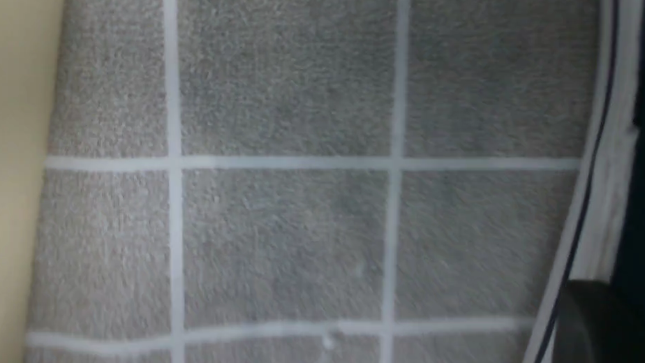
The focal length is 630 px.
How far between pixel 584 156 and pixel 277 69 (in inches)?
2.82

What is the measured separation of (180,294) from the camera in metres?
0.140

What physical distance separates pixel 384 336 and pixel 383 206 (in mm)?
30

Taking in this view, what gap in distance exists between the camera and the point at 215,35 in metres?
0.132

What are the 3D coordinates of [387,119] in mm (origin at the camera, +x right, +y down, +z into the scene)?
(14, -13, 135)

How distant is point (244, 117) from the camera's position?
0.445ft

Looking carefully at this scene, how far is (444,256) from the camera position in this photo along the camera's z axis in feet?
0.462

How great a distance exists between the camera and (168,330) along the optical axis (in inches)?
5.55

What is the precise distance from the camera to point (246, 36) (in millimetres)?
132

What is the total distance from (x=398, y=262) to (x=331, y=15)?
5.6 centimetres

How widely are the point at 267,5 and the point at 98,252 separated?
6.4cm

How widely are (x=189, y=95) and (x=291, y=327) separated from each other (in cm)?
5.6

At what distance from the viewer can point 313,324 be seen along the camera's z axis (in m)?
0.143

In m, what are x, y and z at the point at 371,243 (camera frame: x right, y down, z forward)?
(0.011, 0.014, 0.141)

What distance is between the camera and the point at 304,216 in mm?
140

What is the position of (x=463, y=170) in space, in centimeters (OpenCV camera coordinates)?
(3.1, -0.2, 13.8)

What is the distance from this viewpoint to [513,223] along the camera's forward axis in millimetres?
141
